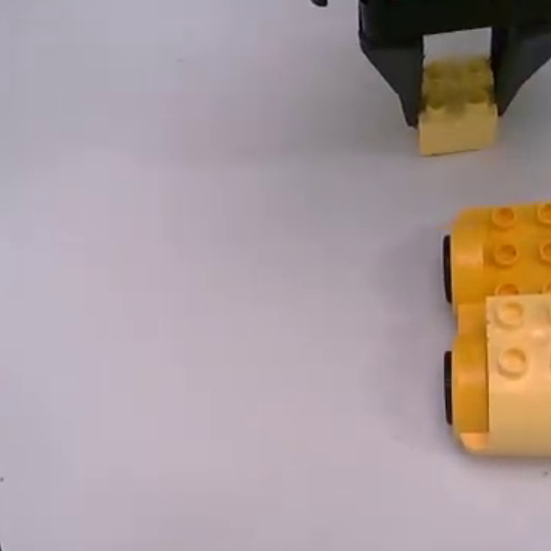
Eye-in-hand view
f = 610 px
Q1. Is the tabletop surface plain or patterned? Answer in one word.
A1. Plain

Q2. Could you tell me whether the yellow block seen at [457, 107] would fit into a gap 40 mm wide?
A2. Yep.

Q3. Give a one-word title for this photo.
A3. Grasping

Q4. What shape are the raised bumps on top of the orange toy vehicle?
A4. Round, like short cylinders

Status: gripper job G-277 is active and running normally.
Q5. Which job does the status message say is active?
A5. G-277

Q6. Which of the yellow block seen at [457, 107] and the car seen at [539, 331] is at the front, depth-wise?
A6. car

